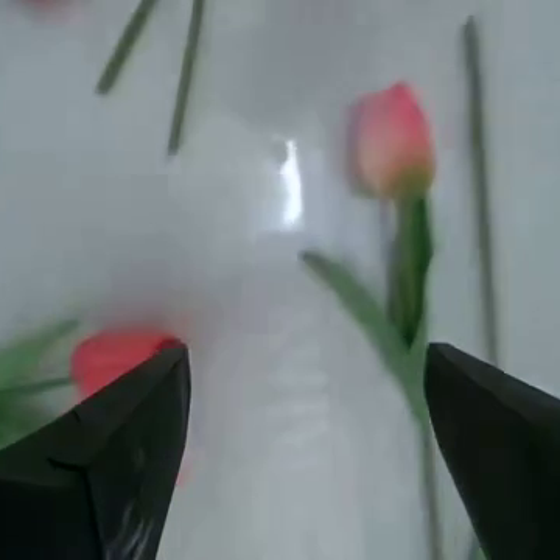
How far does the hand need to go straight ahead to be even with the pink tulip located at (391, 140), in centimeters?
11.9 cm
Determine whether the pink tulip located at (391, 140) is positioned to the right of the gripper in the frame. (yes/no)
yes
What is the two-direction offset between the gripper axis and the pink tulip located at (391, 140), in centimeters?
4.2 cm right, then 3.8 cm up
